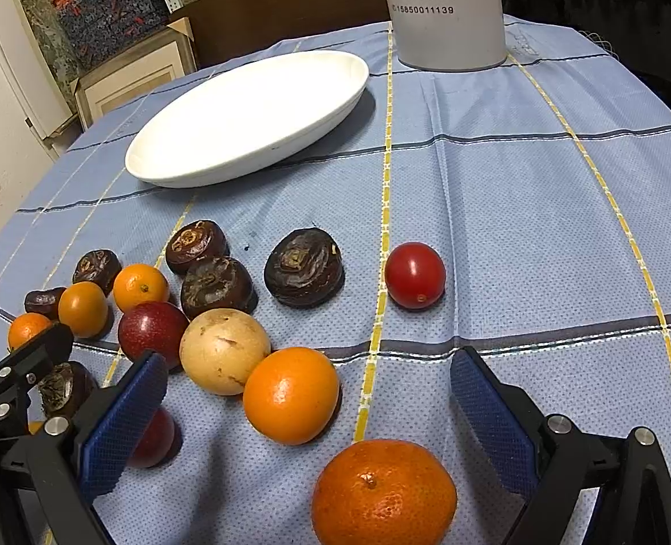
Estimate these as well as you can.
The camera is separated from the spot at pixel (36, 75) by 89.1 centimeters.
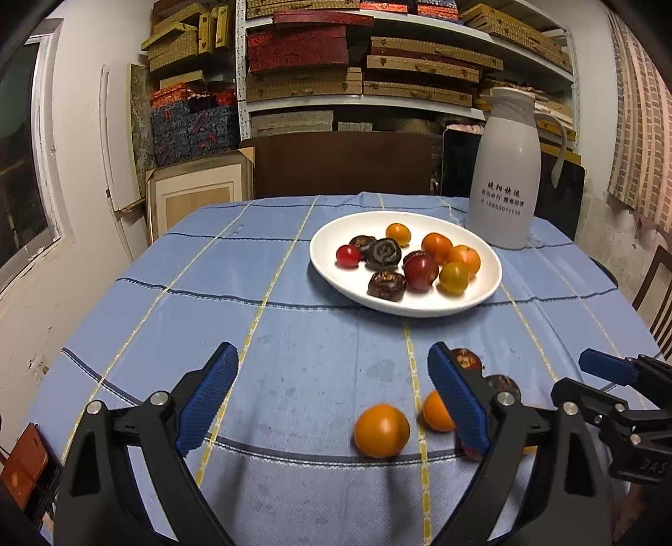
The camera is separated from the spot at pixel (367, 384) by 20.0 centimeters.
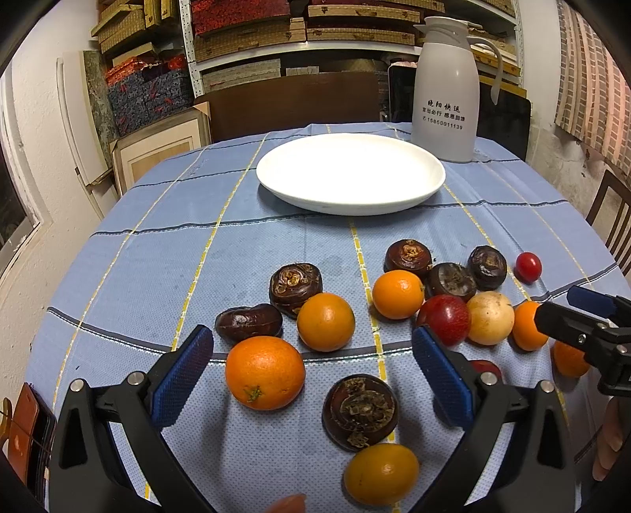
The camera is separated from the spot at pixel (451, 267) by 17.1 centimeters.
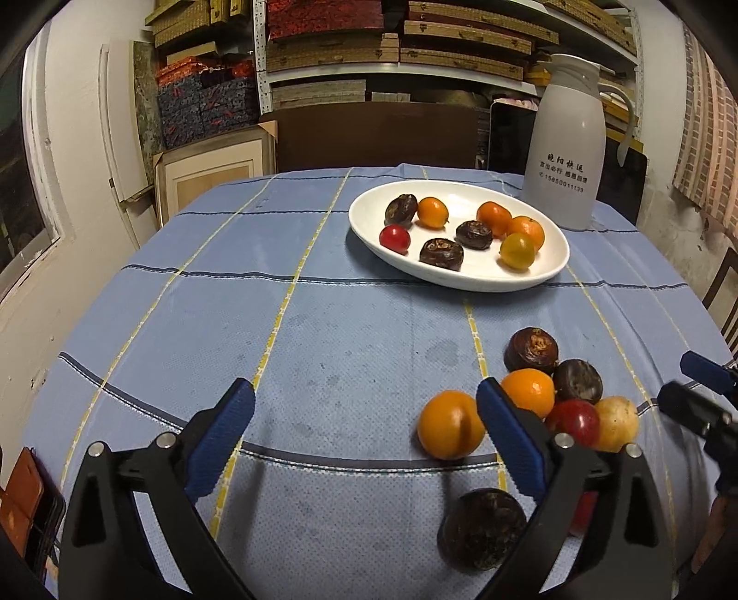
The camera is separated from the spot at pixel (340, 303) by 24.0 centimeters.
